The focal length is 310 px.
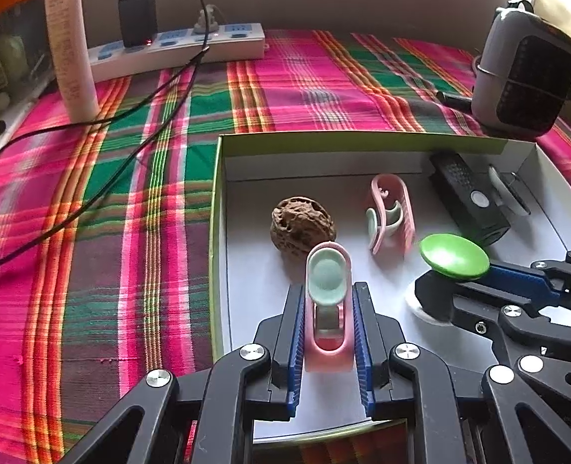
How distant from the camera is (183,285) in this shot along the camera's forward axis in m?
0.146

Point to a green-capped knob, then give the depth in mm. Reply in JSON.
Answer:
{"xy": [454, 257], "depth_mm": 113}

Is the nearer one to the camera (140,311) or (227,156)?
(140,311)

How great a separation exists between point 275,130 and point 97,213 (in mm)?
140

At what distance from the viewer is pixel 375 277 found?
0.494 ft

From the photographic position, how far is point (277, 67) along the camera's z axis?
299 millimetres

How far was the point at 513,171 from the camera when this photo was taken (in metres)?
0.205

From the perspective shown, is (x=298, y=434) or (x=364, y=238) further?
(x=364, y=238)

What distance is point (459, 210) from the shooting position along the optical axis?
0.528 ft

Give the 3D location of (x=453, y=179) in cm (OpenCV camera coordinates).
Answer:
(10.1, -3.1, 16.5)

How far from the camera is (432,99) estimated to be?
0.280 metres

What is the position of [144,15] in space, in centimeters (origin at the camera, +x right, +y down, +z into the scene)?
(-17.3, -24.0, 26.3)

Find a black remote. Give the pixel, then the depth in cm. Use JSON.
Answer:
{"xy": [468, 199], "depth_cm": 15.6}

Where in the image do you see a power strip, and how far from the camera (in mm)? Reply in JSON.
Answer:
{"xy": [177, 46], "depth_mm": 283}

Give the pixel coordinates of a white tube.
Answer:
(70,44)

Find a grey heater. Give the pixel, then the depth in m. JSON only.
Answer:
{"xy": [523, 84], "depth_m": 0.198}

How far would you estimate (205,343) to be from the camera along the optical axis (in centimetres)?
12.9

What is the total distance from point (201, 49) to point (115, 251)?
24.7 centimetres

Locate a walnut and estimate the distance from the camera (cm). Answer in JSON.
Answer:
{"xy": [303, 226], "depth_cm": 13.8}

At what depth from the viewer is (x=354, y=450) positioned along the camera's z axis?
0.101 m

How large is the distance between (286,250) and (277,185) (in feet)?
0.173

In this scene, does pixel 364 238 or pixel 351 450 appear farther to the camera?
pixel 364 238

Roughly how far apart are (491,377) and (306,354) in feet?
0.200
